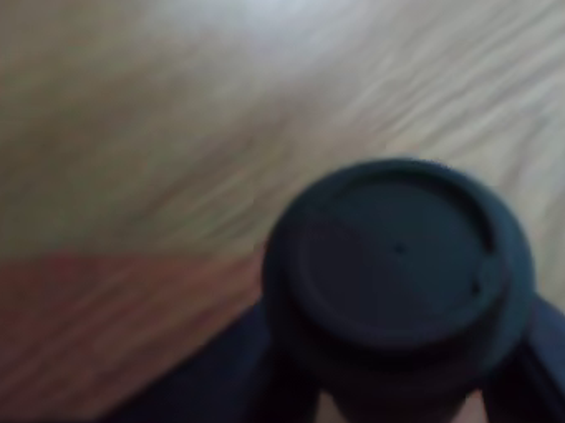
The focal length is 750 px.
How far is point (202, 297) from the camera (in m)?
0.16
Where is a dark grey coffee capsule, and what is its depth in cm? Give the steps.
Pixel: (396, 282)
Edge pixels: (310, 186), (487, 379)
Apparent size = √((487 - 310)² + (379 - 186)²) = 262 px
True size ≈ 3.2 cm
Distance = focal length × true size / apparent size = 750 × 3.2 / 262 = 9.2 cm
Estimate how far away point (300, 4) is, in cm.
20.9
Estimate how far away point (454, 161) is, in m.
0.18
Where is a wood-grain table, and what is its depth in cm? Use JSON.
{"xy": [526, 7], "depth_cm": 22.0}
